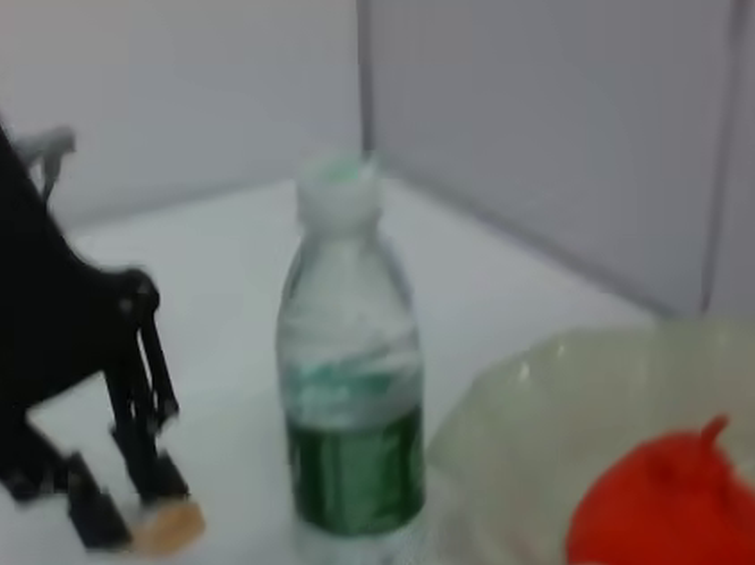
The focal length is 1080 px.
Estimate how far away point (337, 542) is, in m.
0.462
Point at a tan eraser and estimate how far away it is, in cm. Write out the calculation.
Position in the image: (178, 522)
Endpoints: (132, 548), (202, 513)
Span in the image = √((202 - 132)² + (548 - 513)²) = 78 px
Actual span ≈ 3.1 cm
Depth = focal length · actual span / span in the image = 1080 · 3.1 / 78 = 42.9 cm
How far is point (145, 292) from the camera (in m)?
0.378
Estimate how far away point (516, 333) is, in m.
0.660
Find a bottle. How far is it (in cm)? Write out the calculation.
Position in the image: (347, 347)
Endpoints: (281, 378), (423, 364)
Span in the image = √((423 - 281)² + (378 - 364)²) = 143 px
Actual span ≈ 5.8 cm
Depth = focal length · actual span / span in the image = 1080 · 5.8 / 143 = 43.8 cm
